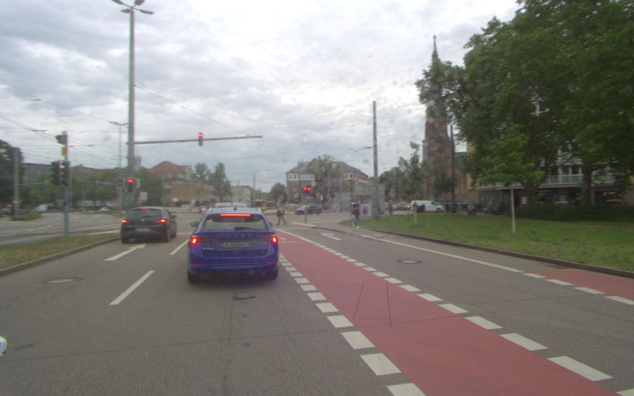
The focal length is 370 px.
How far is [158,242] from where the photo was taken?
608 inches

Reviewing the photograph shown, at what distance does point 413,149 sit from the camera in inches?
1011

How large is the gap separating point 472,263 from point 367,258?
282cm

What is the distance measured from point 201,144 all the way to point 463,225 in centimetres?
1896

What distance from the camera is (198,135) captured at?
24.6m

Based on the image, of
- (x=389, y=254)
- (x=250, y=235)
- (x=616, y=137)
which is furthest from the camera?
(x=616, y=137)

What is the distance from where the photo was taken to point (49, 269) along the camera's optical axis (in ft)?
29.6

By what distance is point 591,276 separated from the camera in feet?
25.3

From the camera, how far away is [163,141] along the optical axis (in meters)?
24.4

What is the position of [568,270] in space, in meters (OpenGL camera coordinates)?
(5.98, -1.66, -8.52)

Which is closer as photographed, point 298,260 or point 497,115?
point 298,260

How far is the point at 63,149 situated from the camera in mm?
17774

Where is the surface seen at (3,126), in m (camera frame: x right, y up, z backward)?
(-16.42, 3.63, -20.36)

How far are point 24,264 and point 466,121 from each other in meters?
29.8

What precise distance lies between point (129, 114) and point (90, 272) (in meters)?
17.9

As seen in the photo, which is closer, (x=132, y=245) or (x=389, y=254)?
(x=389, y=254)

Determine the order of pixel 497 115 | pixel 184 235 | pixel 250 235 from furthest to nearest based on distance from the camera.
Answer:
pixel 497 115
pixel 184 235
pixel 250 235

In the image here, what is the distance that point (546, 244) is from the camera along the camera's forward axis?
1309cm

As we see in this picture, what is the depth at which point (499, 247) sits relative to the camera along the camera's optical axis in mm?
12327

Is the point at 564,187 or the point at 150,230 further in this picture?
the point at 564,187

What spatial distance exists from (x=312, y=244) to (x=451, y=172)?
116 feet

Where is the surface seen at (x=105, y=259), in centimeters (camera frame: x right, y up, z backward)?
(-573, -161, -1042)

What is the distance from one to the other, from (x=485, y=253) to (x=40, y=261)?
495 inches
